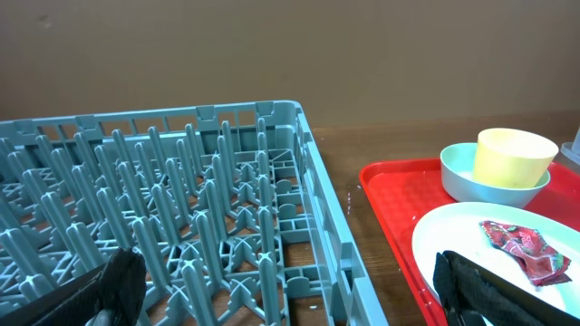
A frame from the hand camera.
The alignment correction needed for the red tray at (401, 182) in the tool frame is 16.3 cm to the right and 14.2 cm down.
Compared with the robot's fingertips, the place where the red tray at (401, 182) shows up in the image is higher.
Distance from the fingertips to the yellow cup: 34.6 cm.
